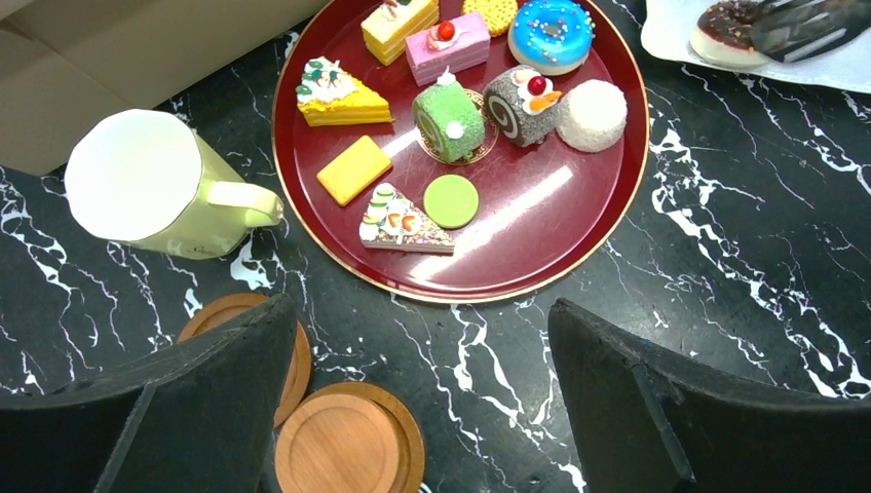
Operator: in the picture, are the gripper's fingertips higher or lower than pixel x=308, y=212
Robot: lower
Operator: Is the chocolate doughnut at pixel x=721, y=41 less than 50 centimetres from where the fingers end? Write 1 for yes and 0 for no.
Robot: 1
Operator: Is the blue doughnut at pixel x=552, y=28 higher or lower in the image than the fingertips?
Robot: higher
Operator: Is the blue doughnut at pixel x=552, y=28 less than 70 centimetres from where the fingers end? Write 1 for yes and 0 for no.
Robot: 1
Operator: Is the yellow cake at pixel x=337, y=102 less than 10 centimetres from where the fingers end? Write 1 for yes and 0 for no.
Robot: 0
